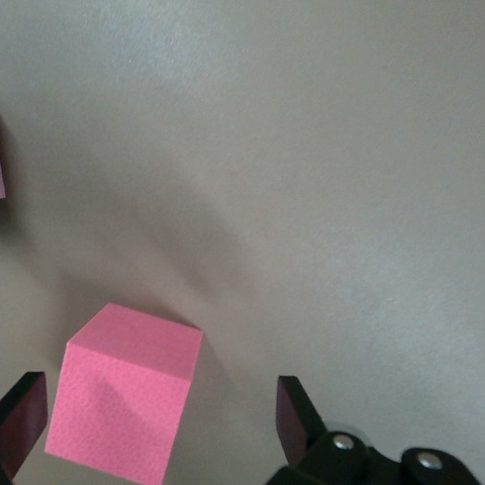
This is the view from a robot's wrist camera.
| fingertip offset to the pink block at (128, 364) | Left by 1.6 cm / up by 0.9 cm / forward by 1.2 cm |
